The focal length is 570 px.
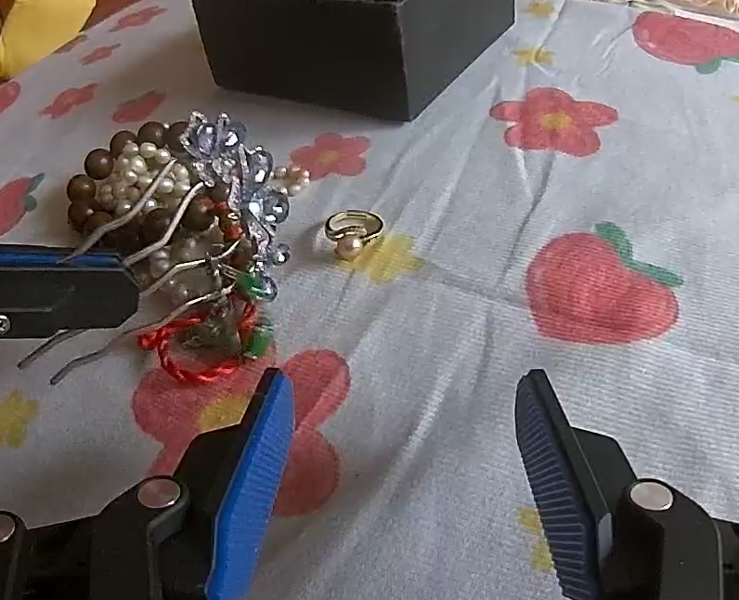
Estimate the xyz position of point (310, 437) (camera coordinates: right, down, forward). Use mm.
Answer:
(-16, 36, 147)

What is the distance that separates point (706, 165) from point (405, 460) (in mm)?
168

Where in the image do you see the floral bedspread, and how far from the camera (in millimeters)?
(686,359), 143 millimeters

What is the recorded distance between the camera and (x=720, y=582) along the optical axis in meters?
0.058

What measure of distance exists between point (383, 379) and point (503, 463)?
4.1 centimetres

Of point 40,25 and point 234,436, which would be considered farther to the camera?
point 40,25

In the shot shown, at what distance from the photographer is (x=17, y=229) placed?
23.4 centimetres

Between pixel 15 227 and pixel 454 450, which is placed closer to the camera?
pixel 454 450

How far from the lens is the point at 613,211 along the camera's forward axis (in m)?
0.188

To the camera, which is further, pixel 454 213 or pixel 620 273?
pixel 454 213

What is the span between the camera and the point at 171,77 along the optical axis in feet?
1.058

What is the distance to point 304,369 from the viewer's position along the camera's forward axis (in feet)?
0.531

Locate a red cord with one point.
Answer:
(175, 359)

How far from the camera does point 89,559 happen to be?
0.069 m

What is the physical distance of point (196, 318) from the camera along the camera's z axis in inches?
6.97

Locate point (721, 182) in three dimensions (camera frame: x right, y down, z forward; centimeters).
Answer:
(13.7, -4.3, 19.0)

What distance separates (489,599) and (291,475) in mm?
57

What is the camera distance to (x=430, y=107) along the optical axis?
0.822 feet

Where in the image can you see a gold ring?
(354, 229)

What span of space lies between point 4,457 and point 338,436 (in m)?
0.109
